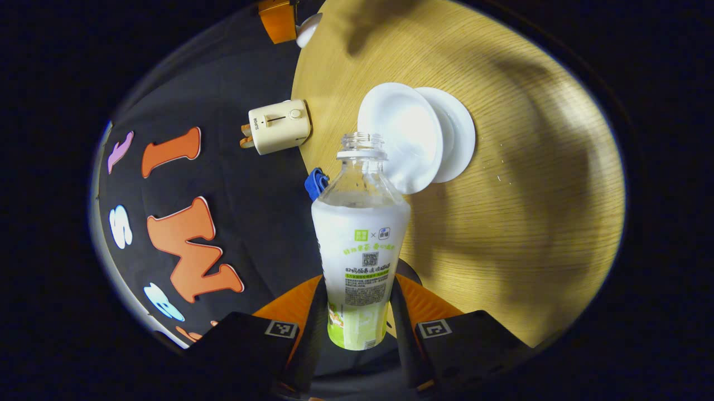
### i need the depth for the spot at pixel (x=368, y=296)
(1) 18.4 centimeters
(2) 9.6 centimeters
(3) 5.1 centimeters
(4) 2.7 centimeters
2

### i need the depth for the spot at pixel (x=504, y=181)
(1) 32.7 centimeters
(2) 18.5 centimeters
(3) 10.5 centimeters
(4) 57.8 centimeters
3

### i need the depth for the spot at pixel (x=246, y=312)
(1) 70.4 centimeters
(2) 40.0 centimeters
2

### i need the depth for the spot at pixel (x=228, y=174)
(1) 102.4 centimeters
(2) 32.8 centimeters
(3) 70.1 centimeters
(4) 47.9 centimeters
4

